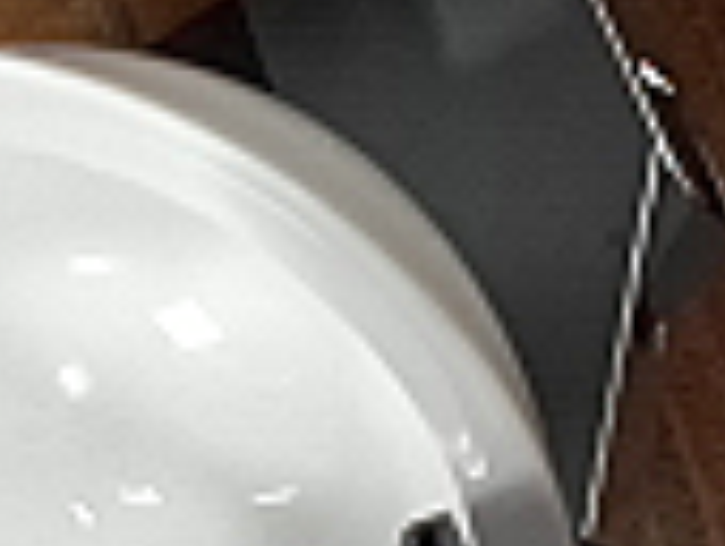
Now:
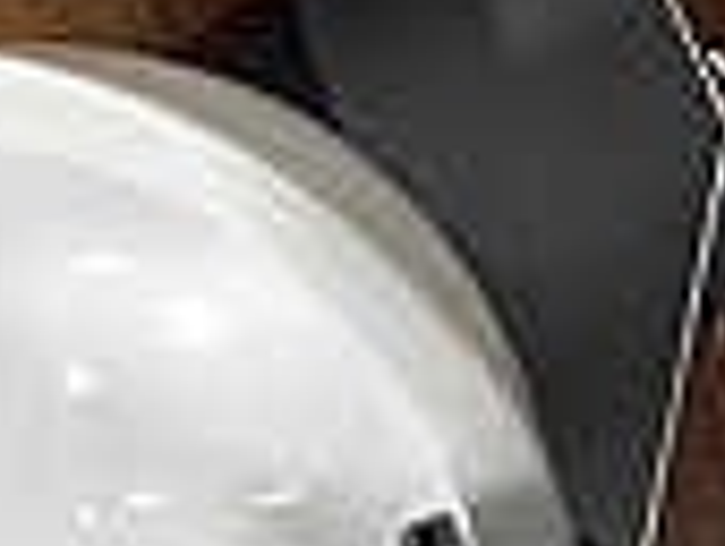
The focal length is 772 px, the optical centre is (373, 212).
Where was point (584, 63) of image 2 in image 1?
[522, 77]
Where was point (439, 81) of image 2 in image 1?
[384, 93]
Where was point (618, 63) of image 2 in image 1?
[554, 77]
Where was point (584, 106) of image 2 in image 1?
[522, 118]
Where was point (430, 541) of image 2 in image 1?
on the gripper
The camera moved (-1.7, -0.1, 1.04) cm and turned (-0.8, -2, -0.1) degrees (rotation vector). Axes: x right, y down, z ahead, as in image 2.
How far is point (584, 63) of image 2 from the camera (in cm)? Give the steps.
Match in image 1: (522, 77)
Lens distortion: small
Corrected for the turn = (522, 77) rotated by (0.8, 2, 0.1) degrees = (551, 65)
Shift in x = 551 - 584 = -33 px
Pixels from centre = 551 - 373 = 178 px
Depth = (focal length * move right - pixels from centre * move ahead) / shift = (772 * (-1.7) - 178 * 1.04) / (-33) = (-1312.4 - 185.12) / (-33) = -1497.52 / (-33) = 45.4 cm
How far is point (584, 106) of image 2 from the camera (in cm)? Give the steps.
Match in image 1: (522, 118)
Lens distortion: small
Corrected for the turn = (522, 118) rotated by (0.8, 2, 0.1) degrees = (551, 107)
Shift in x = 551 - 584 = -33 px
Pixels from centre = 551 - 373 = 178 px
Depth = (focal length * move right - pixels from centre * move ahead) / shift = (772 * (-1.7) - 178 * 1.04) / (-33) = (-1312.4 - 185.12) / (-33) = -1497.52 / (-33) = 45.4 cm
